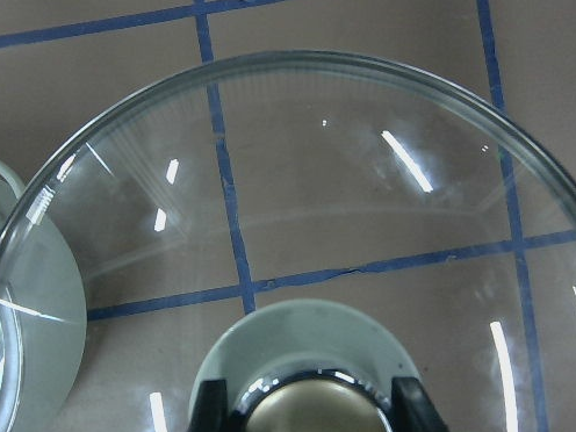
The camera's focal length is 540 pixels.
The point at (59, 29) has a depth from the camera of 17.2 inches.
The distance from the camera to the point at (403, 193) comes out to 17.9 inches.
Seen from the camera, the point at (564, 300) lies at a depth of 16.2 inches.
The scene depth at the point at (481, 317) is 18.2 inches.
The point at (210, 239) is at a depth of 17.7 inches.
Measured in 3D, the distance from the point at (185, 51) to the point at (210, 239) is 6.2 inches.
